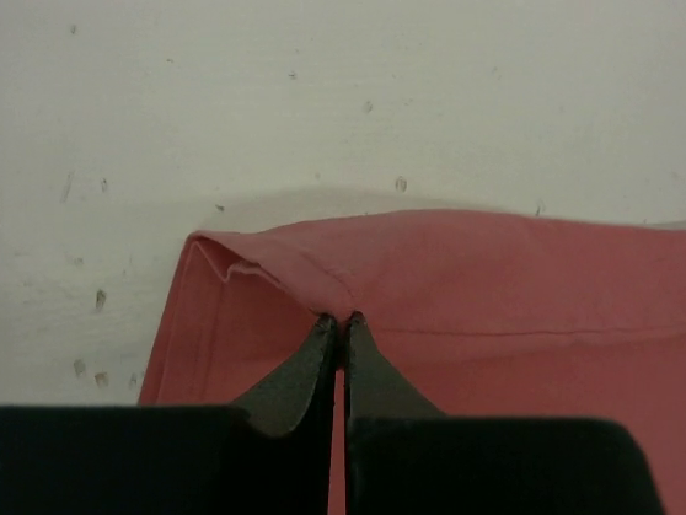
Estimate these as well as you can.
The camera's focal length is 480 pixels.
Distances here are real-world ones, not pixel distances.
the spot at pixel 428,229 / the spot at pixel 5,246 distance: 194 mm
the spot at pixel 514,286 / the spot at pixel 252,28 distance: 190 mm
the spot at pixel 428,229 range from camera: 231 mm
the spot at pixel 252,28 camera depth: 250 mm
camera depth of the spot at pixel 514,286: 245 mm
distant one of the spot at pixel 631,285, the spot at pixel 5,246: The spot at pixel 631,285
